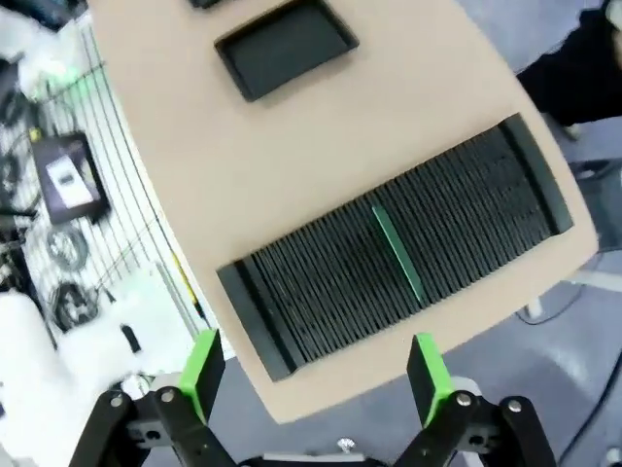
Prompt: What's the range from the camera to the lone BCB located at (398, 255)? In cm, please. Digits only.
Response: 45.2

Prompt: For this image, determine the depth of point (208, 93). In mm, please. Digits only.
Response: 511

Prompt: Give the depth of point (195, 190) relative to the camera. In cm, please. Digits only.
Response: 51.4

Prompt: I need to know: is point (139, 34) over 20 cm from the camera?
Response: yes

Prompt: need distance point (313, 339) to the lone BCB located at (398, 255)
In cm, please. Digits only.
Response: 16.4

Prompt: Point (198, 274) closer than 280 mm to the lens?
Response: no

